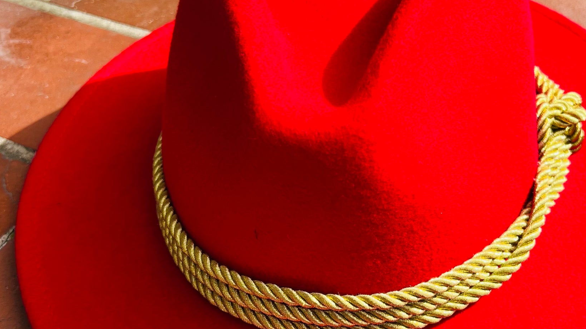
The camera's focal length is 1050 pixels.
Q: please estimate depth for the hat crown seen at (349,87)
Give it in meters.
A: ~0.459 m
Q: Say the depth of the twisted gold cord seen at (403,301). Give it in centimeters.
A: ~49.0 cm
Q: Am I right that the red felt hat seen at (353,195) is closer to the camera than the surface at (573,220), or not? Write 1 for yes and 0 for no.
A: 1
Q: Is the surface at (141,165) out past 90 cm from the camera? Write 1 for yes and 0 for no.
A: 0
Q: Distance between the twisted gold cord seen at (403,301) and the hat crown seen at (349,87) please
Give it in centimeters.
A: ~10.4 cm
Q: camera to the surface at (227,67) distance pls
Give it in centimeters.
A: ~46.5 cm
